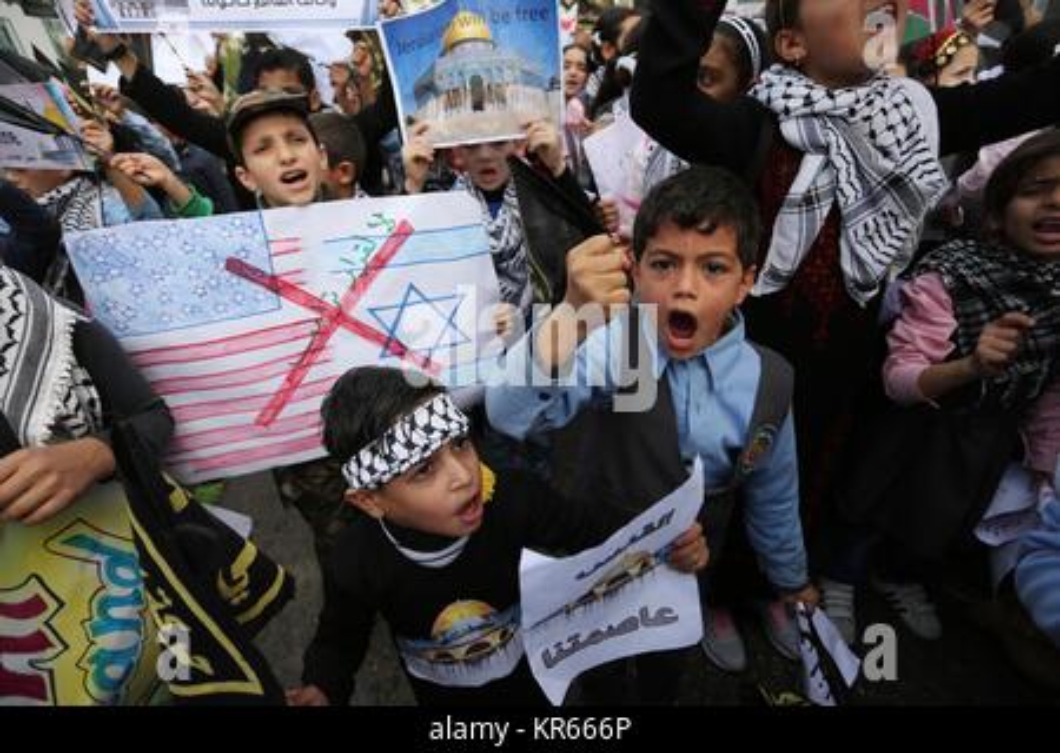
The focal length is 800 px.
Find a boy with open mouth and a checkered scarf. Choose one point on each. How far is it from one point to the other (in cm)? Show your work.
Boy with open mouth: pixel (684, 375), depth ≈ 114.2 cm
Checkered scarf: pixel (853, 175), depth ≈ 121.7 cm
Gap across the image ≈ 41.1 cm
Depth gap = 121.7 - 114.2 = 7.5 cm
Distance = √(gap across the image² + depth gap²) = √(41.1² + 7.5²) = 41.8 cm
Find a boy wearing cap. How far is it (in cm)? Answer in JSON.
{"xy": [290, 184], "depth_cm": 134.1}
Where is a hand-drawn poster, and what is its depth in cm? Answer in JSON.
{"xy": [290, 314], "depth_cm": 124.5}
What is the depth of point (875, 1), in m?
1.12
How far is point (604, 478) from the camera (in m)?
1.16
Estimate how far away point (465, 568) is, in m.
1.04
